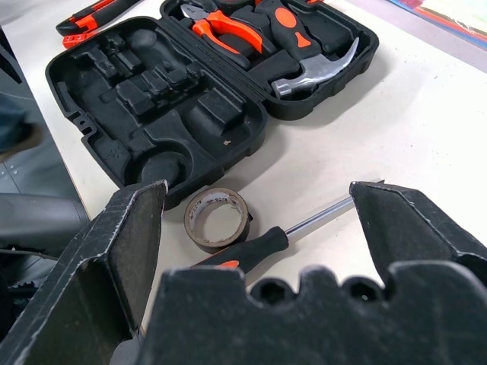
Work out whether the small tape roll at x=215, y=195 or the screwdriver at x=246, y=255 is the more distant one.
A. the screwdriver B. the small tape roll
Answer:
B
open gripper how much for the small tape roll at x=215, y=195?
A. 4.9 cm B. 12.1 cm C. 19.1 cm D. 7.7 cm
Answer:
A
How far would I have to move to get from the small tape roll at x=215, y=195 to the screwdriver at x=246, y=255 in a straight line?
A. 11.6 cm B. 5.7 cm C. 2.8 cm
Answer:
B
